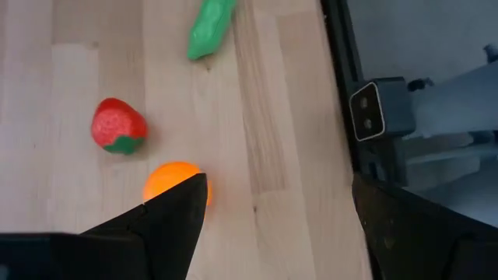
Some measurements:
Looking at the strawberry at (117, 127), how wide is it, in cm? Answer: 4.3 centimeters
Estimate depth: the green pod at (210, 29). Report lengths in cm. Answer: 23.6 centimeters
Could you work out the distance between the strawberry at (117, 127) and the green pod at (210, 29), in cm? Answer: 12.2 centimeters
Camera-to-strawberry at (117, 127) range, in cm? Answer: 20.0 centimeters
